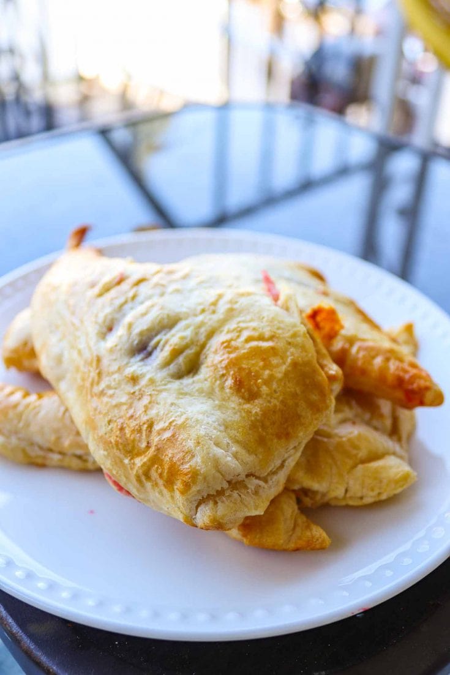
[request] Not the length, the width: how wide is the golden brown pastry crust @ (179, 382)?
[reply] Approximately 9.3 centimeters.
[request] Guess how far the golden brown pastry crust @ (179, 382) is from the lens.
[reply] The camera is 39.9 centimeters from the golden brown pastry crust @ (179, 382).
